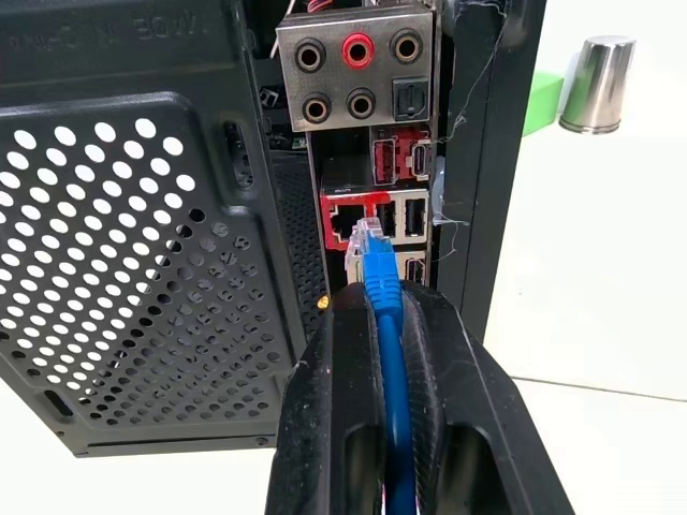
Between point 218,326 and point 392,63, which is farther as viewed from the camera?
point 218,326

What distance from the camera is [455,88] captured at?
102mm

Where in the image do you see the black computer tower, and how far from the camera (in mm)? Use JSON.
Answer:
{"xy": [150, 247], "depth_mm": 129}

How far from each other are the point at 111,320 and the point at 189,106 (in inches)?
3.38

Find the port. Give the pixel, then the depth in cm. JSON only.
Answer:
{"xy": [345, 224], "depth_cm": 12.8}

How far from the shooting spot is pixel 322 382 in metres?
0.063

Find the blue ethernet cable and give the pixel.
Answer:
[382, 281]

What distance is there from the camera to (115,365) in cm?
16.4

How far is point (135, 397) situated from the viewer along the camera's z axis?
0.175m

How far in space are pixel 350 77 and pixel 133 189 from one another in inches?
2.62

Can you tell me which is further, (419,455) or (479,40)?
(479,40)

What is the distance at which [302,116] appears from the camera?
107 millimetres

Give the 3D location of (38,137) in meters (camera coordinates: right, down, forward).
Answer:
(-0.077, -0.031, 0.107)

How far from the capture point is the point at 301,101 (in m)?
0.105

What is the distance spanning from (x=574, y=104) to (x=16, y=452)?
1.846ft

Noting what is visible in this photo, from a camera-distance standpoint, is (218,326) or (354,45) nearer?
(354,45)

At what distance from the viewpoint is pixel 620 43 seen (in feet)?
1.344

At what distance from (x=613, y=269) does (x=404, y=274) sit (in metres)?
0.208

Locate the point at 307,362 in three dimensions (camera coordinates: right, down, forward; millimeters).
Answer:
(-5, 17, 69)

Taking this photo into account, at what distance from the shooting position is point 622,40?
0.420 metres
